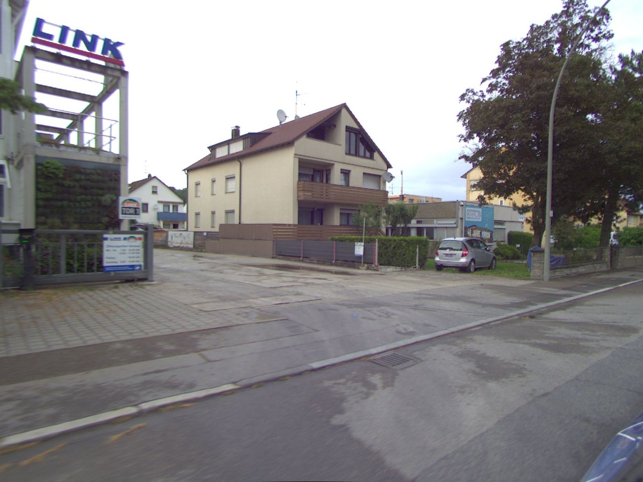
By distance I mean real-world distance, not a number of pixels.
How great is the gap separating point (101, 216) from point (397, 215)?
1835 centimetres

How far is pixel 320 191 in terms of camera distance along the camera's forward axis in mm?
25415

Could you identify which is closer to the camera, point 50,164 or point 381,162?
point 50,164

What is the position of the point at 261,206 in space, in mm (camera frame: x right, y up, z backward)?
(-4178, 2295, -27524)

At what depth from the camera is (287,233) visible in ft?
77.9

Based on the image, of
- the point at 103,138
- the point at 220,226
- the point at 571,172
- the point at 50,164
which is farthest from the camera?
the point at 220,226

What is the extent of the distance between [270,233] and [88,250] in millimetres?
12248

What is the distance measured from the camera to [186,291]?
9881mm

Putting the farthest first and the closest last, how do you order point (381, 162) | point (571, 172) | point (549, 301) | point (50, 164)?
1. point (381, 162)
2. point (571, 172)
3. point (50, 164)
4. point (549, 301)

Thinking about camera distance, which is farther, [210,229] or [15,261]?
[210,229]

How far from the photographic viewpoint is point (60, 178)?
37.4ft

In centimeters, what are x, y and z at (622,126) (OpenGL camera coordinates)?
(1130, 416, -1527)

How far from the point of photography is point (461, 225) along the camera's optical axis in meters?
32.9

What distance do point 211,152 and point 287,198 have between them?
12554 mm

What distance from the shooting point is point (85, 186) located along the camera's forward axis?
11.9 m

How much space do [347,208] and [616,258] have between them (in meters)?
15.6

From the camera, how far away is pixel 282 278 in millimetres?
13612

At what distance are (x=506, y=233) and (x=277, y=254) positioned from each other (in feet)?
78.6

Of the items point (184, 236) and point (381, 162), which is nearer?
point (381, 162)

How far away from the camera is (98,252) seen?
12014mm

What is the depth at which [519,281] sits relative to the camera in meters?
14.1

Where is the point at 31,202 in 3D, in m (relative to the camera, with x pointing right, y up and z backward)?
(-8.20, 1.04, -11.04)

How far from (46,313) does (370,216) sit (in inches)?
796
